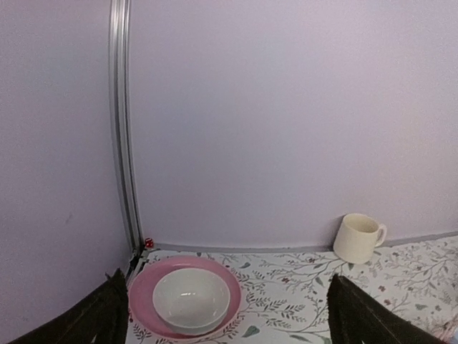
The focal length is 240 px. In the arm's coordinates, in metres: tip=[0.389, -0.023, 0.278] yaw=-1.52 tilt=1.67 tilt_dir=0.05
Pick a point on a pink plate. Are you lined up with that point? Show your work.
Pink plate: at (140, 292)
Where the gripper would land if it went straight down: below the image
Error right in the image: about -0.143 m
Error up in the image: about 0.207 m
Image right, in the arm's axes = (cos(yaw), sin(yaw)) = (cos(-1.52), sin(-1.52)) = (0.051, -0.999)
Image up, in the arm's axes = (-sin(yaw), cos(yaw)) = (0.999, 0.051)
Move = error right * image right + error up * image up = -0.143 * (0.051, -0.999) + 0.207 * (0.999, 0.051) = (0.199, 0.153) m
New position = tip + move = (0.389, -0.023) + (0.199, 0.153) = (0.588, 0.130) m
Distance to move = sqrt(0.199^2 + 0.153^2) = 0.251 m
Lined up (within 0.02 m)? 0.251 >= 0.02, so no
